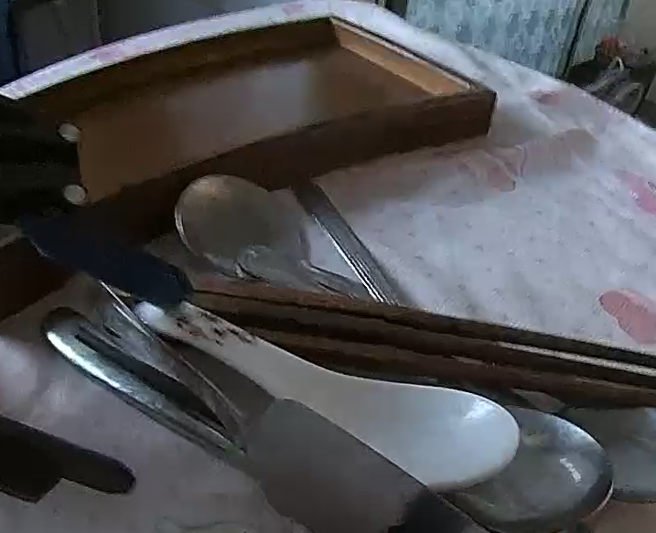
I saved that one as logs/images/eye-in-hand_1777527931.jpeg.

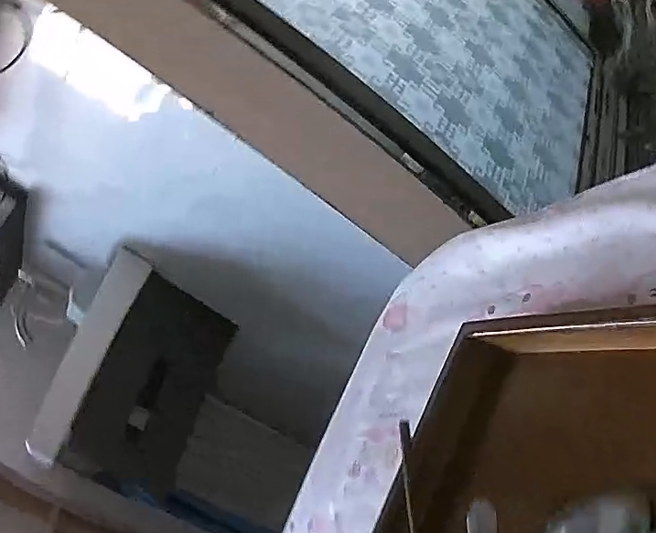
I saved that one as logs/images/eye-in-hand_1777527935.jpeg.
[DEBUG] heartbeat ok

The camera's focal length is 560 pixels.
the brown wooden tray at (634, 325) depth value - 18 centimetres
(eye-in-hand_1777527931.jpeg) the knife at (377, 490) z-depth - 12 centimetres
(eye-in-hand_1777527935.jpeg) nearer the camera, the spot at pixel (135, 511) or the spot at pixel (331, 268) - the spot at pixel (331, 268)
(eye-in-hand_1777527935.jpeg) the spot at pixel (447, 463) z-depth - 24 centimetres
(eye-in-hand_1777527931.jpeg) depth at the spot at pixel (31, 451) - 12 centimetres
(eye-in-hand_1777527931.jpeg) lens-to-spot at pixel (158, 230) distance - 23 centimetres
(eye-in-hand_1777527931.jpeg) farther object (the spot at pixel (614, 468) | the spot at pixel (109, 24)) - the spot at pixel (109, 24)
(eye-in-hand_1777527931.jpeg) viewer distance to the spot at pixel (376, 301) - 19 centimetres
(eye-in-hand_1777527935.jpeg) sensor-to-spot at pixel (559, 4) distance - 145 centimetres
